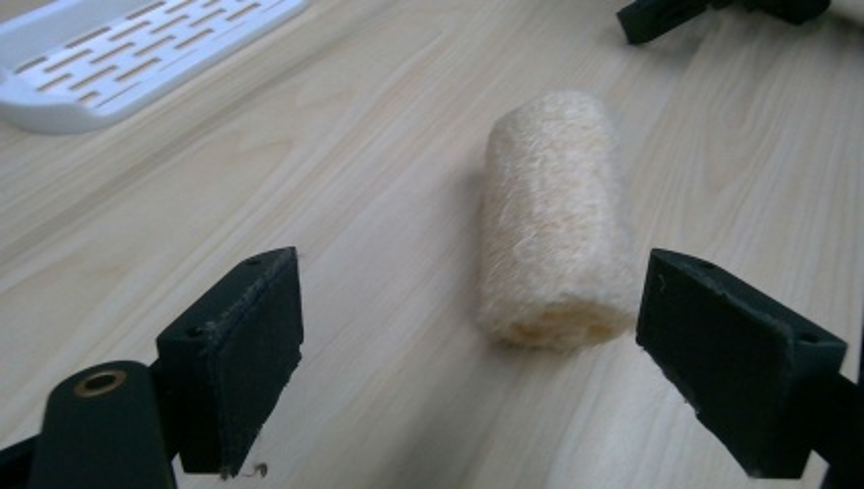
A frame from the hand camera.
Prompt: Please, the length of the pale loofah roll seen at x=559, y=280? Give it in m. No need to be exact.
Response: approximately 0.09 metres

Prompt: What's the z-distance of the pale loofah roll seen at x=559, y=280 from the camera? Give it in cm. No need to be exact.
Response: approximately 12 centimetres

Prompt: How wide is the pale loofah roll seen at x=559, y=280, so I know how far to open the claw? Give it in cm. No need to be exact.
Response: approximately 4 centimetres

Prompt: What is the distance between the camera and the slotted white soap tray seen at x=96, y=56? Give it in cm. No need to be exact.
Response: approximately 21 centimetres

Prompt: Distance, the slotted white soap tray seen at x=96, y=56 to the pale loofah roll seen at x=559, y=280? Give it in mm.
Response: approximately 233 millimetres

